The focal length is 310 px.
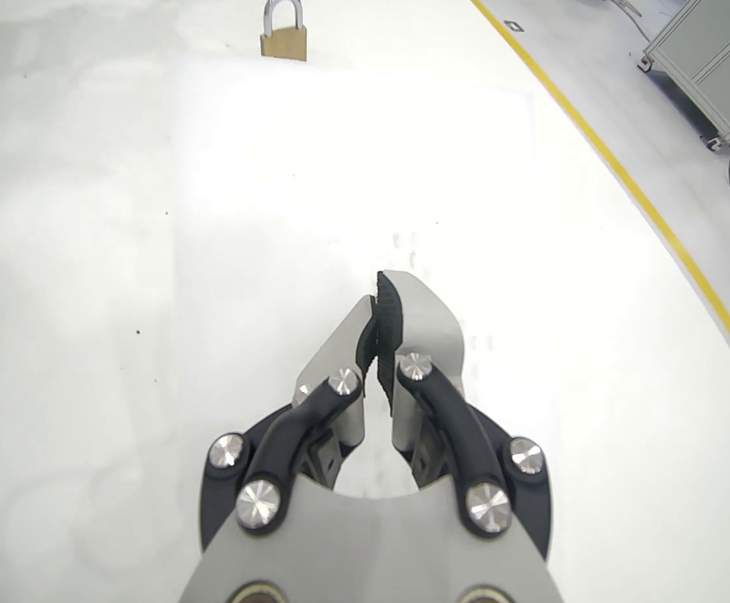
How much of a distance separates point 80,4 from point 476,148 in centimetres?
47.1

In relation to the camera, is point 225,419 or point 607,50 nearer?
point 225,419

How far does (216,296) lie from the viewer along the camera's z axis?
0.20 meters

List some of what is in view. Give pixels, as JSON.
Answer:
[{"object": "padlock", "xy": [282, 28]}]

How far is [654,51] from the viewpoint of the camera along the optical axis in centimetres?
212.8

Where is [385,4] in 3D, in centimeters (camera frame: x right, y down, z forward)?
(2.8, -39.1, 37.6)

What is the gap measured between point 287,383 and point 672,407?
0.30m

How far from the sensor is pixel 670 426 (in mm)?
228

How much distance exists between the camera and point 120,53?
10.65 inches

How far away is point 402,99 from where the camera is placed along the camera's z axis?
30.2 centimetres

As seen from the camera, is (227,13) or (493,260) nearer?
(493,260)

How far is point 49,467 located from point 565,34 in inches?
132.70

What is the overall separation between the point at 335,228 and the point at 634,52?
376.5cm

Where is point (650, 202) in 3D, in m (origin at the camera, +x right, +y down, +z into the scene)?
(1.530, -0.525, 1.547)

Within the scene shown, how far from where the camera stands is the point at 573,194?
305mm

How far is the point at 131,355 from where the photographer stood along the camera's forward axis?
18.0 centimetres

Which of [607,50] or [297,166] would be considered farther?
[607,50]

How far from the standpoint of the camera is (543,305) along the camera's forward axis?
0.806ft
